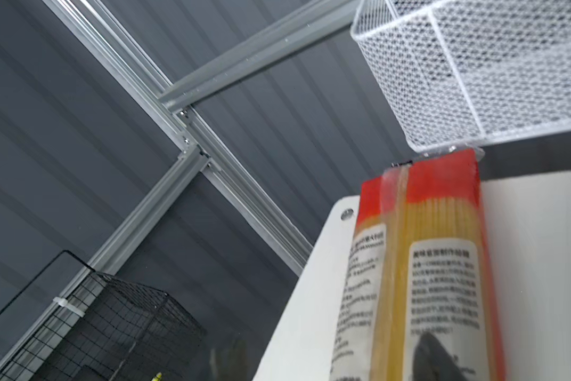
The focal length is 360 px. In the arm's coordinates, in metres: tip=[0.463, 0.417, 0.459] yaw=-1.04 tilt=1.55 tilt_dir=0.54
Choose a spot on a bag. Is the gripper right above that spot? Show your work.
Bag: pixel (435, 258)
Going straight down, the gripper lands: below the image
Gap right in the image ≈ 0.024 m
Gap up in the image ≈ 0.073 m
Image right, in the arm's axes = (cos(yaw), sin(yaw)) = (cos(-1.04), sin(-1.04)) = (0.506, -0.862)
Image up, in the arm's axes = (-sin(yaw), cos(yaw)) = (0.862, 0.506)
Move = gap right × image right + gap up × image up = 0.024 × (0.506, -0.862) + 0.073 × (0.862, 0.506) = (0.075, 0.016) m
Target = tip + move = (0.463, 0.417) + (0.075, 0.016) = (0.538, 0.433) m
Distance to move = √(0.075² + 0.016²) = 0.077 m
Lined up (within 0.02 m)? 0.077 ≥ 0.02, so no
